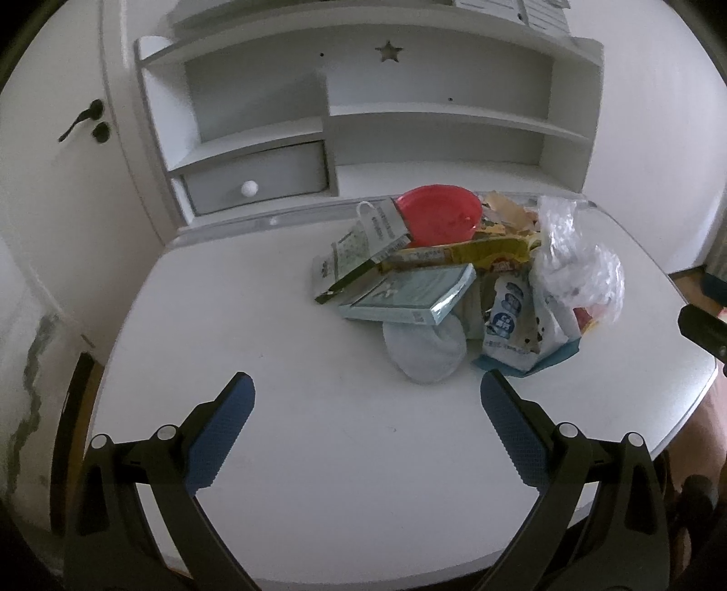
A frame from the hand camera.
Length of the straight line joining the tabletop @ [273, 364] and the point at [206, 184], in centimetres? Around 31.8 centimetres.
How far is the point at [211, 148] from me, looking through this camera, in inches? I'd say 13.7 inches.
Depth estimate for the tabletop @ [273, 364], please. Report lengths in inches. About 8.1 inches.
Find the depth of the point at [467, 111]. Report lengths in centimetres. Estimated at 34.5 centimetres.
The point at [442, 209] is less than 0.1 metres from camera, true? no
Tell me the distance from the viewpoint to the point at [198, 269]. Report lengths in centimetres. The camera is 29.6 centimetres from the point at [198, 269].
